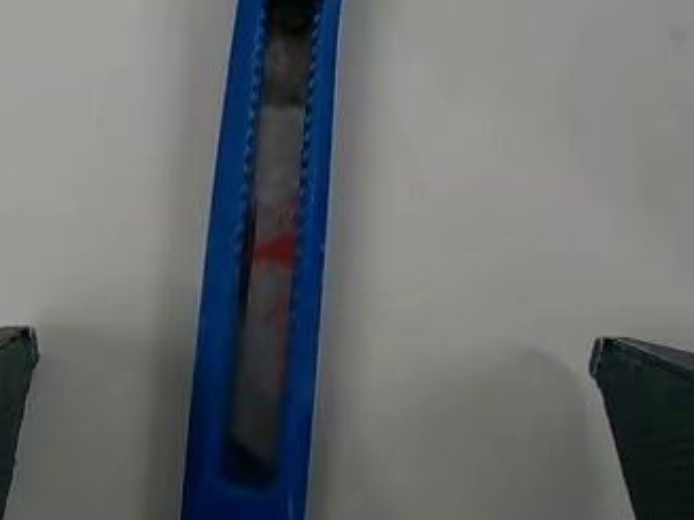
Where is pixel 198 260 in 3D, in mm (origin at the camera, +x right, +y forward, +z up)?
(-20, 110, 0)

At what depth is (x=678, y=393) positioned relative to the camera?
87 mm

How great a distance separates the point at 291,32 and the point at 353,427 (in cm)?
5.9

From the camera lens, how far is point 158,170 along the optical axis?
0.116 m

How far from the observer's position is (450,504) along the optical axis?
102mm

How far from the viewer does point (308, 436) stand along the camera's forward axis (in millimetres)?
101

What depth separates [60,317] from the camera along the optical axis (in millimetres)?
105

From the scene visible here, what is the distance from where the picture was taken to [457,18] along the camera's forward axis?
133 mm

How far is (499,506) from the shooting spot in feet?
0.336

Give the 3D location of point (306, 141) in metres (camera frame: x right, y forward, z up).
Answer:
(-0.006, 0.117, 0.016)

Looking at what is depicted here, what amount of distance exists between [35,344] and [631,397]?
71 mm

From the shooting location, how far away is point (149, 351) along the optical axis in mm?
104

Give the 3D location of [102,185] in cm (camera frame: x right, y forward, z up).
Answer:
(-3.4, 11.4, 1.0)

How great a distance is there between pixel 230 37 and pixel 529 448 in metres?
0.073

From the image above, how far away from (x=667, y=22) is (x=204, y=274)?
85 millimetres

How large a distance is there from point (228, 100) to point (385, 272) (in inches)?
1.31

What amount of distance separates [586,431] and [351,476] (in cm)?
3.0

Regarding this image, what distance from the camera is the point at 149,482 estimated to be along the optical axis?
9.9 cm
